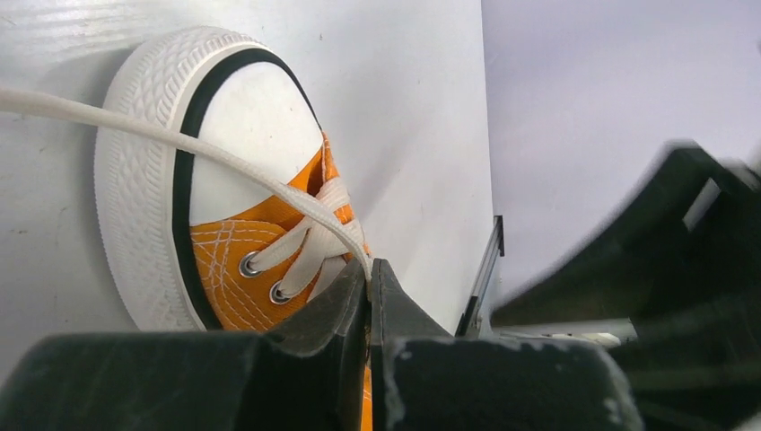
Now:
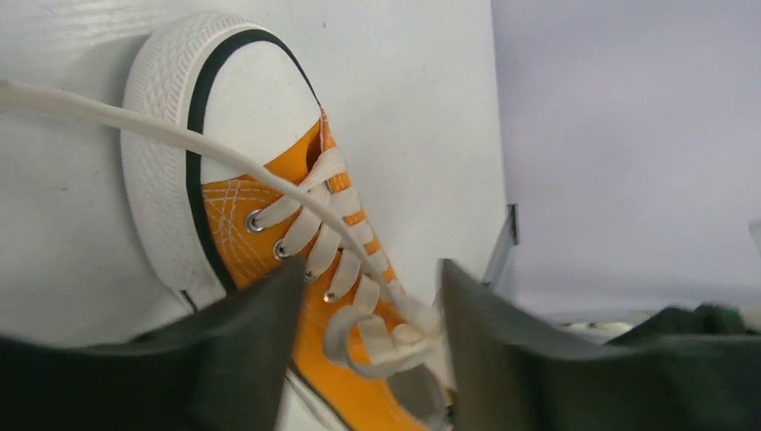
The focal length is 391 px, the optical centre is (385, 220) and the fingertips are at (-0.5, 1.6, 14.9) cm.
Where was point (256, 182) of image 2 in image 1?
[252, 221]
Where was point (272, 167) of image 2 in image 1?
[271, 203]
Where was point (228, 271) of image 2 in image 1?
[219, 321]
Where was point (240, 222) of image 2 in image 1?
[233, 265]
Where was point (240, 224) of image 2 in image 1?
[234, 268]
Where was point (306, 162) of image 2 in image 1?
[307, 194]
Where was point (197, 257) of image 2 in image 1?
[184, 307]
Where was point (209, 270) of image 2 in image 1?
[197, 321]
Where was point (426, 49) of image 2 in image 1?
[422, 63]
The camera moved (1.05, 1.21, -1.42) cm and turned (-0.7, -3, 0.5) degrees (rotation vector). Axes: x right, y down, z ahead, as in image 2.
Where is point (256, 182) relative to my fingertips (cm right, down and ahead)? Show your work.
Same point in image 1: (252, 221)
Lens distortion: small
Without the rotation = (252, 221) rotated by (0.7, 3, -0.5) degrees = (274, 217)
Parallax in y = 217 - 182 = 35 px
Pixels from centre = 217 - 220 = -3 px
Depth = (focal length × move down - pixels from centre × move ahead) / parallax = (391 × 1.21 - (-3) × (-1.42)) / 35 = (473.11 - 4.26) / 35 = 468.85 / 35 = 13.4 cm
Right of the camera = (x - centre x) × depth / focal length = (256 - 385) × 13.4 / 391 = -4.4 cm
Down from the camera = (y - centre y) × depth / focal length = (182 - 220) × 13.4 / 391 = -1.3 cm
From the fingertips = (right, down, depth) - fingertips = (-4.4, -1.3, 13.4) - (-0.5, 1.6, 14.9) = (-3.9, -2.9, -1.5) cm
Is that point where the fingertips would close? no
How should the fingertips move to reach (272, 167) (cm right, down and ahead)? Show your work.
Same point in image 1: (271, 203)
Lens distortion: small
Without the rotation = (271, 203) rotated by (0.7, 3, -0.5) degrees = (293, 199)
Parallax in y = 199 - 167 = 32 px
Pixels from centre = 199 - 220 = -21 px
Depth = (focal length × move down - pixels from centre × move ahead) / parallax = (391 × 1.21 - (-21) × (-1.42)) / 32 = (473.11 - 29.82) / 32 = 443.29 / 32 = 13.9 cm
Right of the camera = (x - centre x) × depth / focal length = (272 - 385) × 13.9 / 391 = -4.0 cm
Down from the camera = (y - centre y) × depth / focal length = (167 - 220) × 13.9 / 391 = -1.9 cm
From the fingertips = (right, down, depth) - fingertips = (-4.0, -1.9, 13.9) - (-0.5, 1.6, 14.9) = (-3.5, -3.5, -1.0) cm
Is that point where the fingertips would close? no
